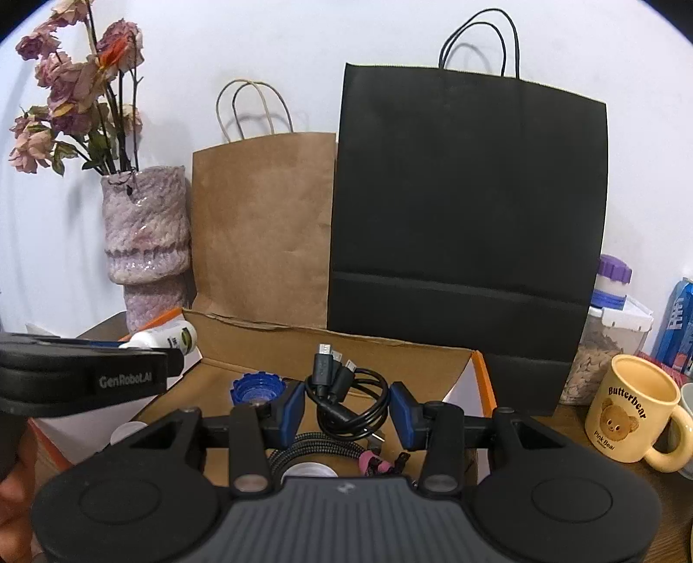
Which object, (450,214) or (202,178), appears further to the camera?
(202,178)

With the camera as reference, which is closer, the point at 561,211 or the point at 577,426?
the point at 561,211

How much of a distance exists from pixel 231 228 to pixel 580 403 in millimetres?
462

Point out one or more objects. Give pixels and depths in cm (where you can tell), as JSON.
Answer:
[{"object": "blue bottle cap", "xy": [256, 390], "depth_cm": 29.3}, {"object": "black paper bag", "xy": [468, 225], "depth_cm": 25.4}, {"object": "coiled black USB cable", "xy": [342, 399]}, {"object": "yellow bear mug", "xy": [628, 412]}, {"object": "braided cable", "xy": [312, 451]}]

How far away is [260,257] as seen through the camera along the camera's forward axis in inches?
13.71

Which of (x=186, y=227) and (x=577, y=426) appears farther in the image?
(x=186, y=227)

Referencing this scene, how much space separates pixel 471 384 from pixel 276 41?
474mm

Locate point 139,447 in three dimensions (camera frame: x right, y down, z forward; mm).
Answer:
(-53, 34, 64)

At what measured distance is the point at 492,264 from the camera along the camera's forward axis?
0.851 ft

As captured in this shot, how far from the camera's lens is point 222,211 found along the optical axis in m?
0.36

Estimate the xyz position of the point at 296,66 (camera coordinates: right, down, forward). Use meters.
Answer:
(-0.067, -0.317, 0.321)

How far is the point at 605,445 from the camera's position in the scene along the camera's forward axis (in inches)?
8.65

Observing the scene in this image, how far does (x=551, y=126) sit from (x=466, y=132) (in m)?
0.08

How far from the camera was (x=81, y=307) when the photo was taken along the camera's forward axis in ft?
1.92

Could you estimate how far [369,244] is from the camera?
27.9cm

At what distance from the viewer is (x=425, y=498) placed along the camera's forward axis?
0.05 m

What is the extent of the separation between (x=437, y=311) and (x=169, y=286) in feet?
1.13

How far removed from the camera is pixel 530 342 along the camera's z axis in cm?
27.2
